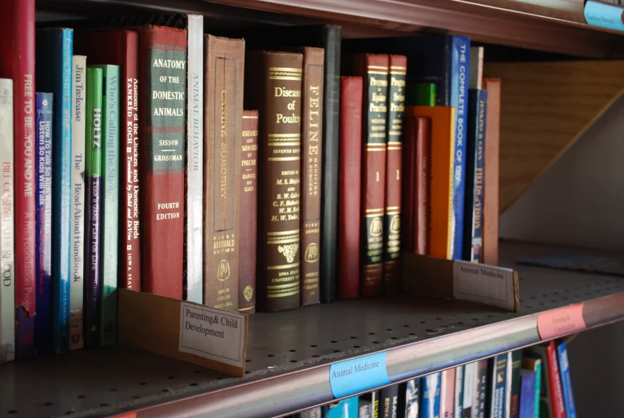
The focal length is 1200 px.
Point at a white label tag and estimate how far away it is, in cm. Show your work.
Location: (212, 333)
Edge pixels: (180, 316), (242, 349)
Span in pixels = sqrt((242 - 180)^2 + (349 - 316)^2) = 70 px
Actual span: about 5.4 cm
Distance = focal length * actual span / span in pixels = 1200 * 5.4 / 70 = 92.6 cm
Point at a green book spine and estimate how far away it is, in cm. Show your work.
Location: (109, 202)
Edge pixels: (107, 344), (109, 65)
Span in pixels = sqrt((109 - 107)^2 + (344 - 65)^2) = 279 px
Actual span: about 22.4 cm
Distance = focal length * actual span / span in pixels = 1200 * 22.4 / 279 = 96.3 cm
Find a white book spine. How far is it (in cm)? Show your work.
Location: (77, 201)
Edge pixels: (77, 348), (79, 55)
Span in pixels = sqrt((79 - 77)^2 + (348 - 55)^2) = 293 px
Actual span: about 23.1 cm
Distance = focal length * actual span / span in pixels = 1200 * 23.1 / 293 = 94.6 cm
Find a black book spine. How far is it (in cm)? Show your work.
Location: (331, 165)
Edge pixels: (328, 301), (333, 25)
Span in pixels = sqrt((333 - 328)^2 + (301 - 25)^2) = 276 px
Actual span: about 26.2 cm
Distance = focal length * actual span / span in pixels = 1200 * 26.2 / 276 = 113.9 cm
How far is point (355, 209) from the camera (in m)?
1.174
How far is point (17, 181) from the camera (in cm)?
91.0
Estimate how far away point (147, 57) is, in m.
0.970
